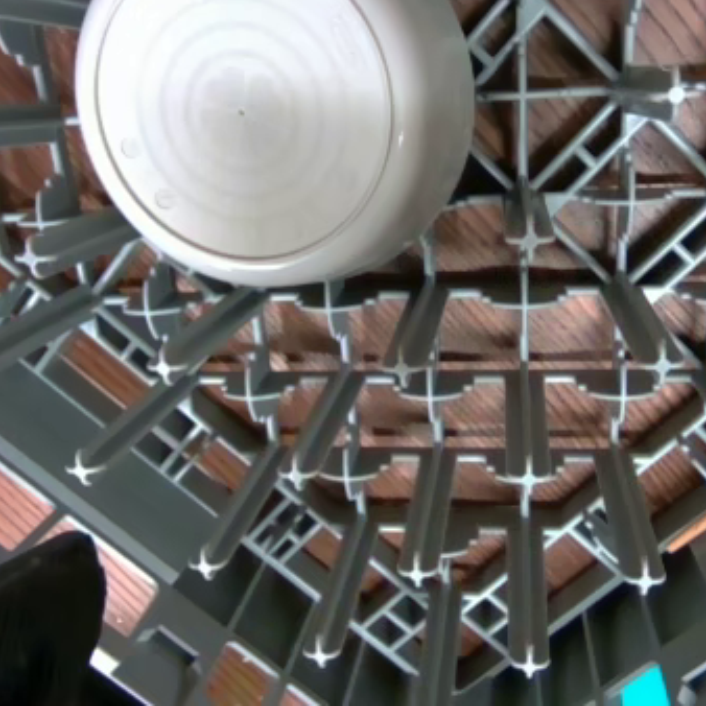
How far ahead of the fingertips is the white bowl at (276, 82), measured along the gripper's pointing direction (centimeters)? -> 11.3
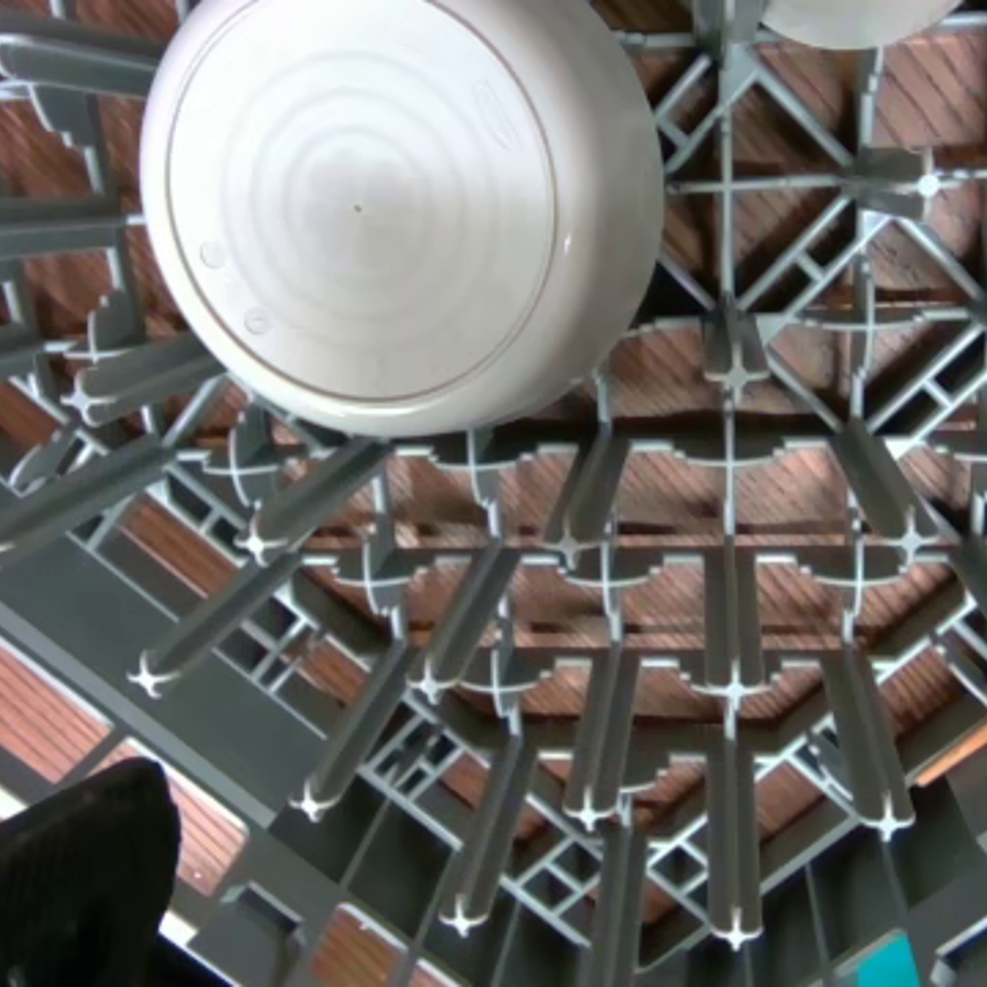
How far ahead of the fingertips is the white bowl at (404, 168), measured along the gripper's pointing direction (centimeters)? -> 11.3
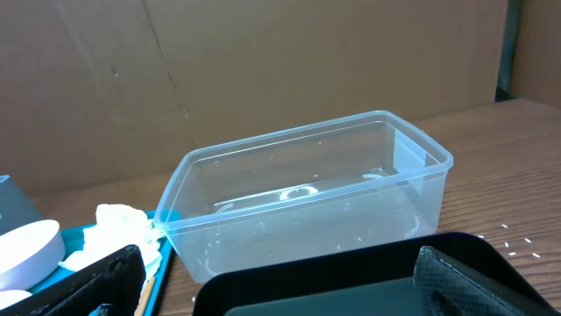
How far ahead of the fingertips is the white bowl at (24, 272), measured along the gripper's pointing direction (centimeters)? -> 18.4
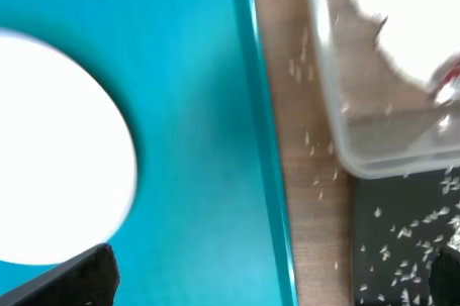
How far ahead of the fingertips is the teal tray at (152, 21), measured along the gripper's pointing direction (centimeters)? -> 20.4
